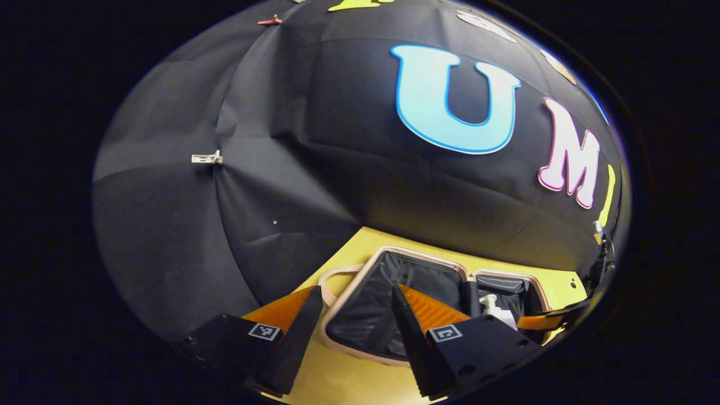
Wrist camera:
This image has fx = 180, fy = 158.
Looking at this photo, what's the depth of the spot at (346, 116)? About 14.9 in
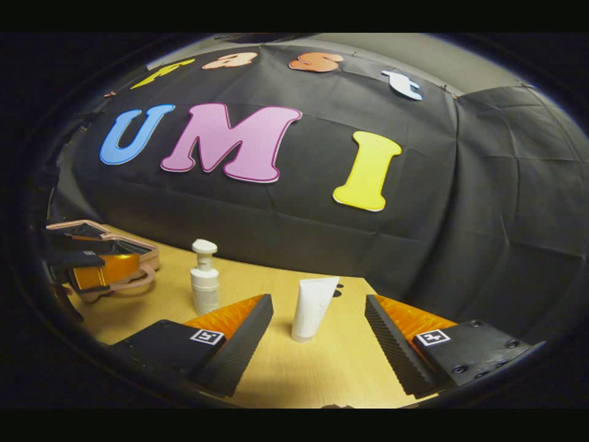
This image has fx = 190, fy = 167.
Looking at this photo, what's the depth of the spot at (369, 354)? About 8.5 in
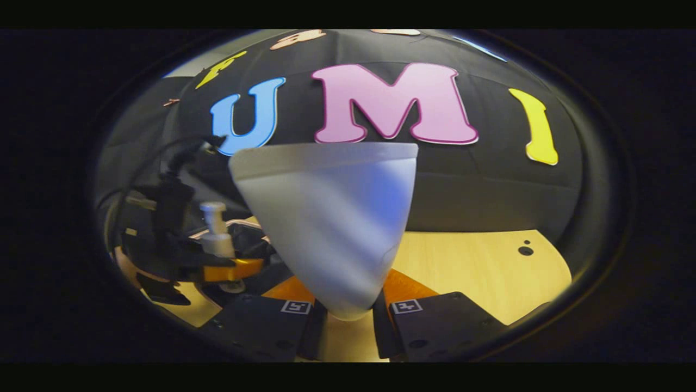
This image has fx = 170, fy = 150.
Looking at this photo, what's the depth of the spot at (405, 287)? About 3.7 in
